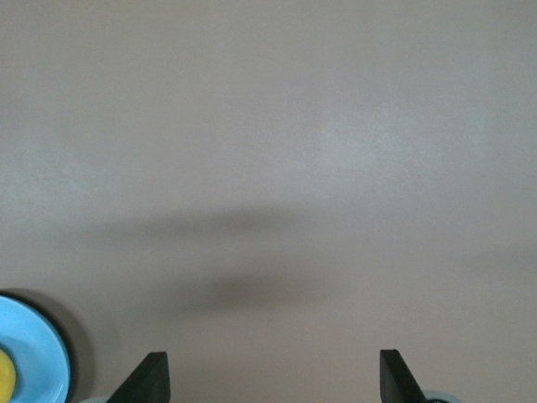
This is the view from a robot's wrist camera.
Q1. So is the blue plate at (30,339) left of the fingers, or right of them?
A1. Left, I think.

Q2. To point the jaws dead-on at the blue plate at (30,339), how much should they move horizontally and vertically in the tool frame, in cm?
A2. It's 32.4 cm to the left and 11.7 cm down.

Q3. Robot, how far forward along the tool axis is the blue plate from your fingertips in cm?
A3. 27.4 cm in the pointing direction.

